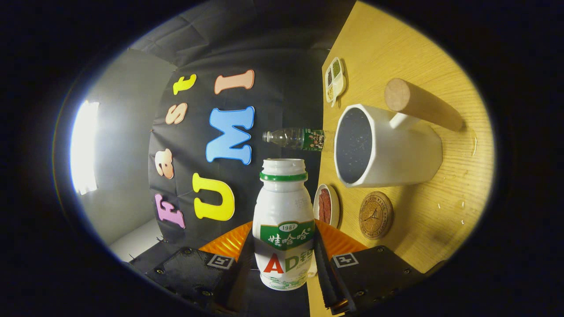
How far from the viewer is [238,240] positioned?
0.308ft

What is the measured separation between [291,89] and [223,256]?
89.0cm

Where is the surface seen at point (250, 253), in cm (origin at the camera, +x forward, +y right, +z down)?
(9.2, -2.9, 8.2)

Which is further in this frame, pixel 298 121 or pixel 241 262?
pixel 298 121

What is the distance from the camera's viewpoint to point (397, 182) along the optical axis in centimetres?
9.0

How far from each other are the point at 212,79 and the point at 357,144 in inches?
43.24

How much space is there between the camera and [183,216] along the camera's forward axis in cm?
81.4

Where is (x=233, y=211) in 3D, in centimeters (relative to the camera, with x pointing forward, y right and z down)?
(78.5, -31.6, 33.0)

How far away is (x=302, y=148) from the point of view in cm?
35.9

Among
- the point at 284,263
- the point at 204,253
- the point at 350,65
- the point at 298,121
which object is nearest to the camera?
the point at 204,253

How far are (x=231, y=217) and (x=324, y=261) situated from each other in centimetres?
86.2

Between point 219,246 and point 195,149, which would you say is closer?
point 219,246

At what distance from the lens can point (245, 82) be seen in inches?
29.64

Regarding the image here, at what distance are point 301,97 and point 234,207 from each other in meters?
0.838

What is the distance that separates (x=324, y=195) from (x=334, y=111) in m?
0.326

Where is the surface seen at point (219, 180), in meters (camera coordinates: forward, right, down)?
(0.788, -0.392, 0.109)

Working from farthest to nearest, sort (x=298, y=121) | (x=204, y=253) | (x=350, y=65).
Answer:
(x=298, y=121) > (x=350, y=65) > (x=204, y=253)

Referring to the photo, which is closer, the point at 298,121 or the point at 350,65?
the point at 350,65

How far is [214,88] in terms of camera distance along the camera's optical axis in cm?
76.5

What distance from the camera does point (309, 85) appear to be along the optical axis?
28.96 inches

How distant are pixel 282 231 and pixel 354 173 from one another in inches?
3.17

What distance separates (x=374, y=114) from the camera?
76 millimetres

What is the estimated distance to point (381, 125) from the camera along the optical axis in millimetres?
73
